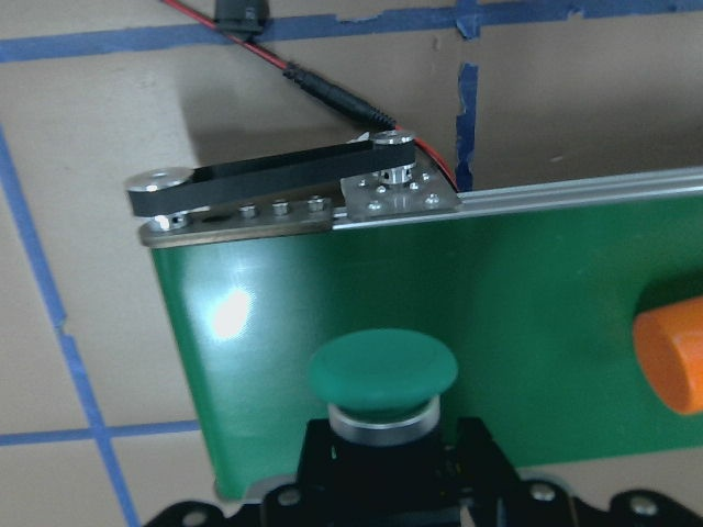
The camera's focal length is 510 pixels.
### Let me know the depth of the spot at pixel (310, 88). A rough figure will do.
Roughly 25 cm.

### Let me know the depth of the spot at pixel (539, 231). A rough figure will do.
Roughly 21 cm.

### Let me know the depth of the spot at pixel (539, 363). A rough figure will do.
Roughly 24 cm.

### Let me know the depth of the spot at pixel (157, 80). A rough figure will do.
Roughly 25 cm.

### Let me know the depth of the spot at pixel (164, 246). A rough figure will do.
Roughly 21 cm.

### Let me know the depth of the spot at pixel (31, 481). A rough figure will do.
Roughly 36 cm.

